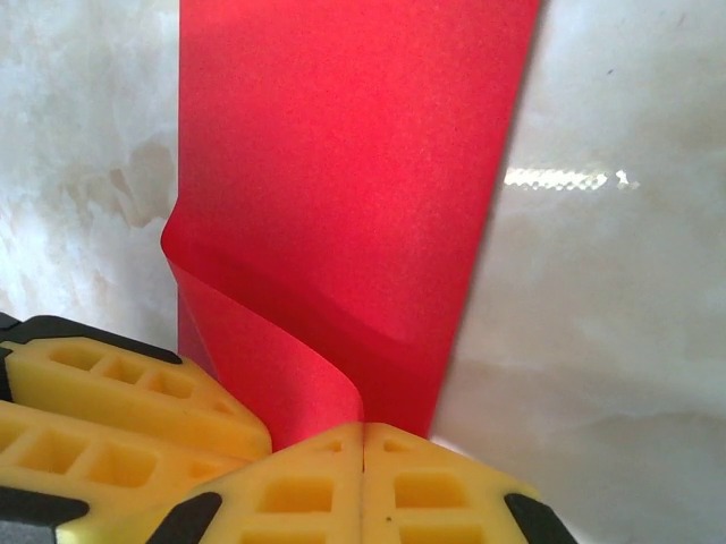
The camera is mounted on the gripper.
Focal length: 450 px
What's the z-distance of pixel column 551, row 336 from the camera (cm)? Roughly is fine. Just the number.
8

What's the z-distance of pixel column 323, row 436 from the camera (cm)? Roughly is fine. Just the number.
8

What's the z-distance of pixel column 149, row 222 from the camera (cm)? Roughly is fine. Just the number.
15

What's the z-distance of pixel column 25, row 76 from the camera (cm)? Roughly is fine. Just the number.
18

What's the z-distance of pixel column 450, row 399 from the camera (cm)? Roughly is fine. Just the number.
9

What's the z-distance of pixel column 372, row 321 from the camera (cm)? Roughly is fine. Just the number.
10

